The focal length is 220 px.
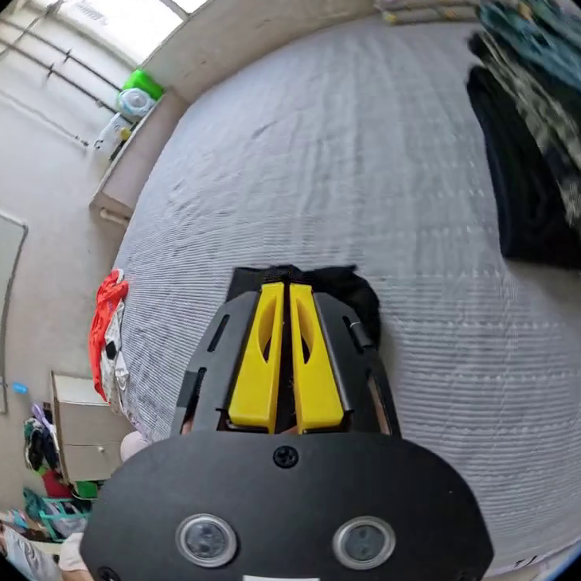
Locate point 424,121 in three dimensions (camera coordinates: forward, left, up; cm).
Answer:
(31.8, -26.9, 33.4)

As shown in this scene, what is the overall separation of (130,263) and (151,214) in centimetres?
23.9

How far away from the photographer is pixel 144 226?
0.876 meters

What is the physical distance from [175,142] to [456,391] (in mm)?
1614

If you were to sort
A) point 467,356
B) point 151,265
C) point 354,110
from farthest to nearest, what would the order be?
point 151,265, point 354,110, point 467,356

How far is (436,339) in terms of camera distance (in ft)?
0.789

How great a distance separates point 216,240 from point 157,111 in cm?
161.0

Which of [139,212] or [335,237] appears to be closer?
[335,237]

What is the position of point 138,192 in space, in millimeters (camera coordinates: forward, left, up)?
(1184, 1010, 639)

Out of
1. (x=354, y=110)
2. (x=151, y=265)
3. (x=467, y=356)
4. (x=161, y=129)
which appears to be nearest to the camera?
(x=467, y=356)

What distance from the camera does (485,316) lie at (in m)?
0.213

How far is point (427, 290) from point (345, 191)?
0.229 m

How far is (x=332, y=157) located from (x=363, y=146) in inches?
2.74

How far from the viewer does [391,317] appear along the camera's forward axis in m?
0.280

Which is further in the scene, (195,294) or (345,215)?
(195,294)

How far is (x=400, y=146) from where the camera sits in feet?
1.100

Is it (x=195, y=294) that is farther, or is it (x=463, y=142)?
(x=195, y=294)

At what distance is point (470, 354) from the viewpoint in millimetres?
212

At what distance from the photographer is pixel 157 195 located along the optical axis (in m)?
0.902

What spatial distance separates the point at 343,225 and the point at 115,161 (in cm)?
156.5

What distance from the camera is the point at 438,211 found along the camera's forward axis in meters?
0.276

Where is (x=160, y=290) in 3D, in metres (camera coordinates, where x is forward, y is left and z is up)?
(0.618, 0.399, -0.004)

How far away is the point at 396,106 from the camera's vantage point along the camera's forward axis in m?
0.360
